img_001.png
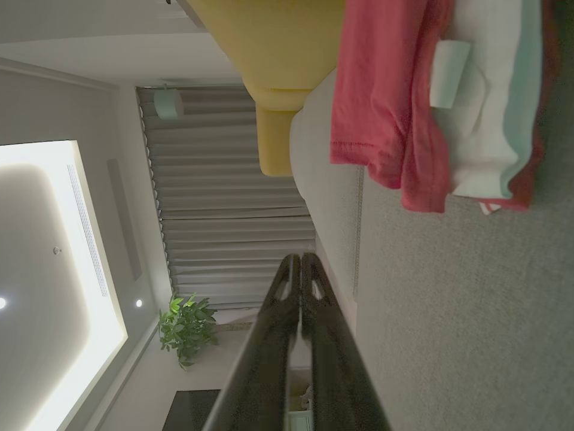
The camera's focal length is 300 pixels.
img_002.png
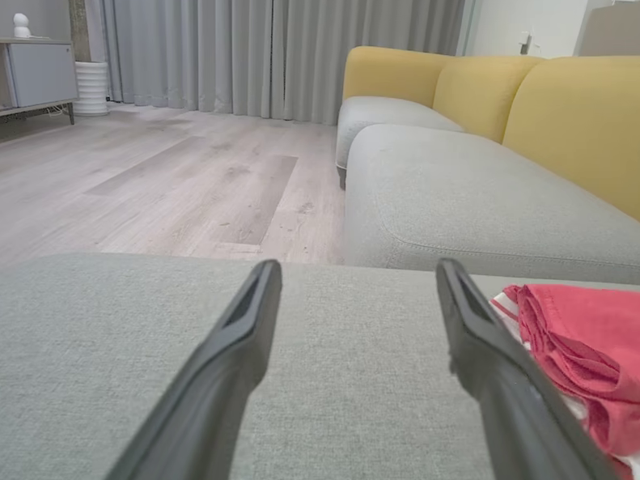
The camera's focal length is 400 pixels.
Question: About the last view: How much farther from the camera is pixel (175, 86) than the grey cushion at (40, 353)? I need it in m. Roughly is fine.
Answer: It's 3.2 metres farther away.

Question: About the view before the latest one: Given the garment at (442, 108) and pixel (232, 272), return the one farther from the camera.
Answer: Farther: pixel (232, 272)

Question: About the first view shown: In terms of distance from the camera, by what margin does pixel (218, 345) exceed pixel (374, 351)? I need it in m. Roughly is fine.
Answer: Depth difference is 3.2 metres.

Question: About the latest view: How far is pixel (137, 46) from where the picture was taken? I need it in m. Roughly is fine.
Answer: About 3.4 metres from the camera.

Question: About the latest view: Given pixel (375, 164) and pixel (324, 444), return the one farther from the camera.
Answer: That would be pixel (375, 164).

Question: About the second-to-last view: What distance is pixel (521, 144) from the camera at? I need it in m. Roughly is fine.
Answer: It's 0.1 metres away.

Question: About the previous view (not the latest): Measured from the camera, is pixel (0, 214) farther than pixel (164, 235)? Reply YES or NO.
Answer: NO

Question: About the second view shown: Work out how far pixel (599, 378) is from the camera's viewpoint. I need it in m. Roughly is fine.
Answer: The camera is 0.2 metres from pixel (599, 378).

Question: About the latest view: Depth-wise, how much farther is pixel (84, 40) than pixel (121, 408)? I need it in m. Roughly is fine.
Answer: Looks like 2.5 metres.

